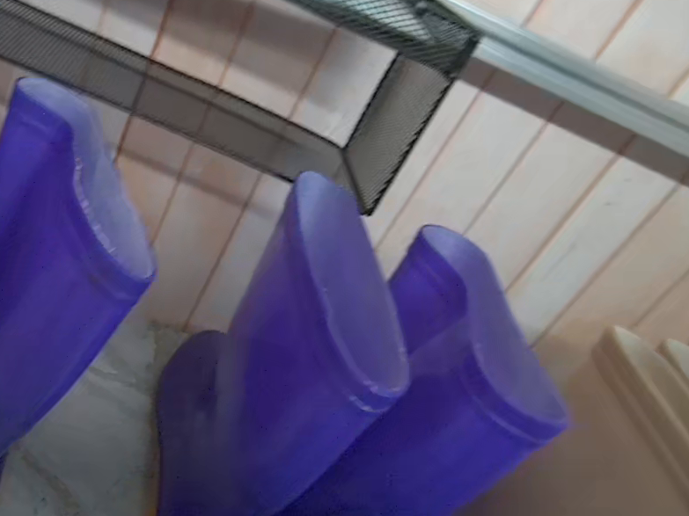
Query: Depth estimate for the surface at (159, 410), please.
Options: 89.6 centimetres | 158.3 centimetres | 50.7 centimetres
Result: 50.7 centimetres
Query: Which is the more distant of the surface at (386, 444) and the surface at (619, 145)?
Options: the surface at (386, 444) | the surface at (619, 145)
Result: the surface at (619, 145)
Query: Could you work out the distance between the surface at (386, 444) and the surface at (538, 477)?
Options: 3.8 centimetres | 6.6 centimetres | 11.6 centimetres
Result: 11.6 centimetres
Query: How far from the camera would you say the surface at (538, 477) is?
Options: 43.3 centimetres | 24.3 centimetres
Result: 43.3 centimetres
Query: If I drew a straight line from the surface at (619, 145) to the surface at (159, 410), how long would it be?
Options: 46.5 centimetres | 13.0 centimetres | 87.9 centimetres | 24.6 centimetres
Result: 46.5 centimetres
Query: How much distance lies between the surface at (138, 424) and the surface at (215, 236), point to point?
Options: 33.9 centimetres | 19.5 centimetres
Result: 19.5 centimetres
Query: What's the distance to the surface at (138, 424) from the camera position?
Options: 306.6 centimetres | 50.8 centimetres | 168.4 centimetres | 92.5 centimetres
Result: 50.8 centimetres
